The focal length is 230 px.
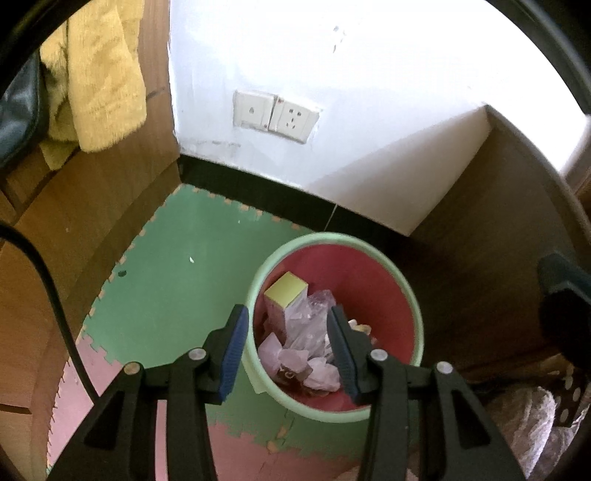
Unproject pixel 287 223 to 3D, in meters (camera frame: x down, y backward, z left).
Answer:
(-0.076, -0.614, 0.001)

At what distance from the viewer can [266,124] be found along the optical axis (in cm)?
42.4

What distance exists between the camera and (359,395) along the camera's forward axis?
7.5cm

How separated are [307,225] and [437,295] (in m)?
0.383

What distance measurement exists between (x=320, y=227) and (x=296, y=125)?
28.4 cm

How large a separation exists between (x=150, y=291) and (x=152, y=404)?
463 millimetres

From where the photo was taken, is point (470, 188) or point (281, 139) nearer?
point (470, 188)

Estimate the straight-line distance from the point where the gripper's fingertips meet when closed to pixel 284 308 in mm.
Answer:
168

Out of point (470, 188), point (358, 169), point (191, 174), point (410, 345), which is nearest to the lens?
point (410, 345)

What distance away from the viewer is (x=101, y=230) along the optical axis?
36.4 cm

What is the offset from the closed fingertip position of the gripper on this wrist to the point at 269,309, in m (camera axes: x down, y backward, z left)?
(0.050, -0.193, 0.027)

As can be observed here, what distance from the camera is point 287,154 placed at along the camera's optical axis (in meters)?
0.472

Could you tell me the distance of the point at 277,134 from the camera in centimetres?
43.9

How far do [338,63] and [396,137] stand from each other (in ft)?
0.571

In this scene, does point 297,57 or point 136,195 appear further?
point 136,195

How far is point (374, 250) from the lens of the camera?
319 mm

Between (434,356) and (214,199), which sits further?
(214,199)

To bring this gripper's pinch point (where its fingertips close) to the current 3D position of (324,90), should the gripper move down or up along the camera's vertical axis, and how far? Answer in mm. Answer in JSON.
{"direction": "up", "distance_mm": 326}

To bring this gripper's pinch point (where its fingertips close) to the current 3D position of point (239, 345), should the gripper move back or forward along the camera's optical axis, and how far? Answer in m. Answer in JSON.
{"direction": "back", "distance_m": 0.023}

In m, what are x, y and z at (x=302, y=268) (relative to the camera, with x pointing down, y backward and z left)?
(0.026, -0.349, -0.022)

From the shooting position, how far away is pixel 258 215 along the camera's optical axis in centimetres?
61.1

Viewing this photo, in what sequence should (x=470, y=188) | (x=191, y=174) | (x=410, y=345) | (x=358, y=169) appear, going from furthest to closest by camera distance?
(x=191, y=174), (x=358, y=169), (x=470, y=188), (x=410, y=345)

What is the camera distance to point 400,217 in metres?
0.492

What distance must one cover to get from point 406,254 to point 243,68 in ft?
1.806

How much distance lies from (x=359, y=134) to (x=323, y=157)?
0.098 m

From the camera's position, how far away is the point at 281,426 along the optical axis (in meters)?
0.371

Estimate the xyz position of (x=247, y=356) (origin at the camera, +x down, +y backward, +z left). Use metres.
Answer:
(0.119, -0.235, 0.047)
